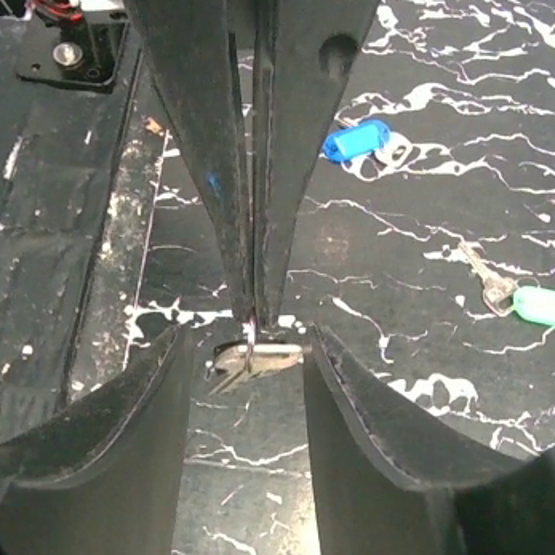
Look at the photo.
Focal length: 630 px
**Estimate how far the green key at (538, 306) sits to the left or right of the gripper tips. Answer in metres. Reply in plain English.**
Laterally, the green key at (538, 306) lies away from the gripper tips by 0.175 m to the right.

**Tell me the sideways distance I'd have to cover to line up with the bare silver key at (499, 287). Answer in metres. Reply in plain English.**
For the fingers to line up with the bare silver key at (499, 287), the hand should shift 0.155 m to the right.

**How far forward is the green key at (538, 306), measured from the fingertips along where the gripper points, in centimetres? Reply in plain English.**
The approach depth from the fingertips to the green key at (538, 306) is about 14.4 cm.

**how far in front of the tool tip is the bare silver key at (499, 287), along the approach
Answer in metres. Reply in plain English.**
The bare silver key at (499, 287) lies ahead of the gripper tips, along the gripper axis, by 0.159 m.

